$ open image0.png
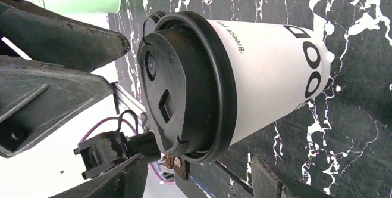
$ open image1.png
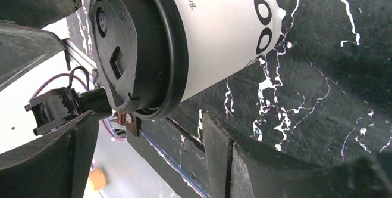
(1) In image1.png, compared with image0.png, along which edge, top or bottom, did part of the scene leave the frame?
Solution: Top
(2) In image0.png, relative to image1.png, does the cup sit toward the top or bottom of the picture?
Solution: Bottom
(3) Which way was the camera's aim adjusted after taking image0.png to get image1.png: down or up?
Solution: Down
